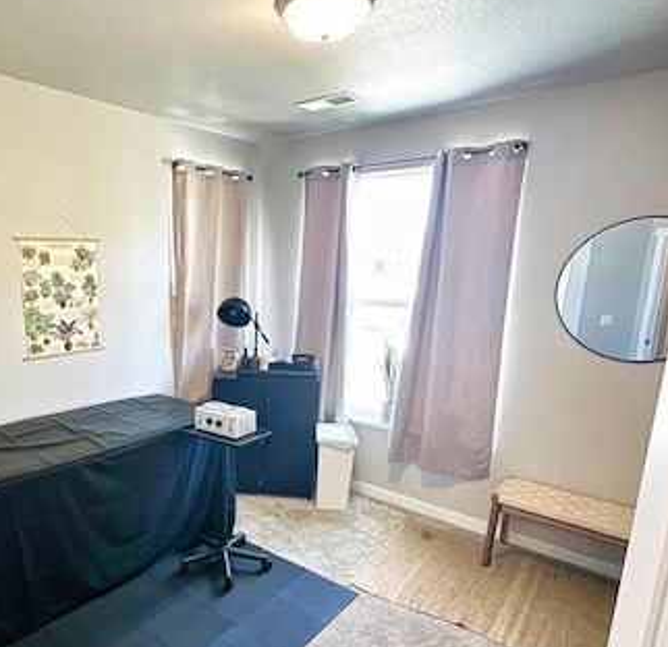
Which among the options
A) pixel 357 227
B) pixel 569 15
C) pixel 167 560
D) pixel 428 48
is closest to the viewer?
pixel 569 15

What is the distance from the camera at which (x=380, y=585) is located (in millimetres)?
2368

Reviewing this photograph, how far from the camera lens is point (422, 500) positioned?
10.2 ft

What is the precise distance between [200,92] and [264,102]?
334mm

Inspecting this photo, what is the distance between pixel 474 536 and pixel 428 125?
2.51 metres

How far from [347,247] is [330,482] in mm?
1574

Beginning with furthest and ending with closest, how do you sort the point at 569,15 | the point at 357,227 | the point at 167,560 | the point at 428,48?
the point at 357,227 → the point at 167,560 → the point at 428,48 → the point at 569,15

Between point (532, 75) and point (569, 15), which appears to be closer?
point (569, 15)

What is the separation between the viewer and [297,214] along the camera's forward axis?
368cm

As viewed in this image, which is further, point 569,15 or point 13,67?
point 13,67

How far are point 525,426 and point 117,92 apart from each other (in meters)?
2.81

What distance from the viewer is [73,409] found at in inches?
113

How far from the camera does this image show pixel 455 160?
9.35 ft

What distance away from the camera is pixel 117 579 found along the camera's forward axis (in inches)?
93.8

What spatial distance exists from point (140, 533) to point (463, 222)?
240 centimetres

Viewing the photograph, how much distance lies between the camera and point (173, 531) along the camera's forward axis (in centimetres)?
264

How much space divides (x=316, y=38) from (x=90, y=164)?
1.65 metres

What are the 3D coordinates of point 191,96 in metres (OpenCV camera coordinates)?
(-0.70, -1.16, 2.84)

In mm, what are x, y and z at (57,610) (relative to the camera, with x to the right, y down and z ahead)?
(-1194, 1288, 2174)

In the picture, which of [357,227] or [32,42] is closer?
[32,42]

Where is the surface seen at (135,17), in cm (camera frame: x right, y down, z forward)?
(-68, -107, 200)

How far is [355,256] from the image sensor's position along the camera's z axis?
3407 mm

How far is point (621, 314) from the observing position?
2.35m
